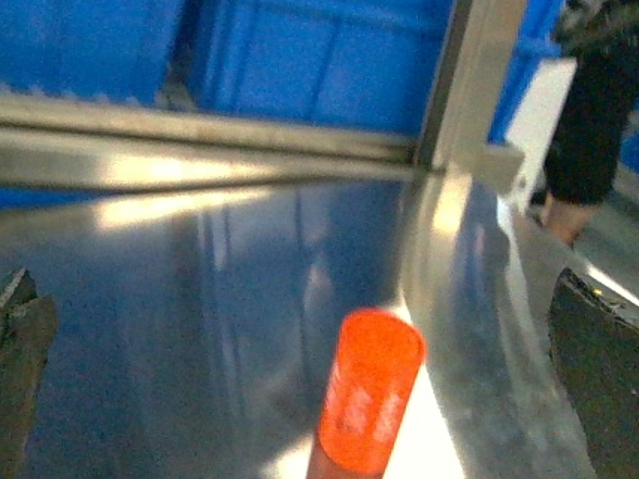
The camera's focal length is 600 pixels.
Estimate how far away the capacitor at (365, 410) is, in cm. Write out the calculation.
Actual span ≈ 4.6 cm
Edges: (322, 400), (402, 419)
Apparent span = √((402 − 322)² + (419 − 400)²) = 82 px
Distance from the camera = focal length × actual span ÷ apparent span = 600 × 4.6 ÷ 82 = 33.7 cm
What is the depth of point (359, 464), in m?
0.351
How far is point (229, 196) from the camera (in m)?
0.666
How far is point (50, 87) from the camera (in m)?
0.682
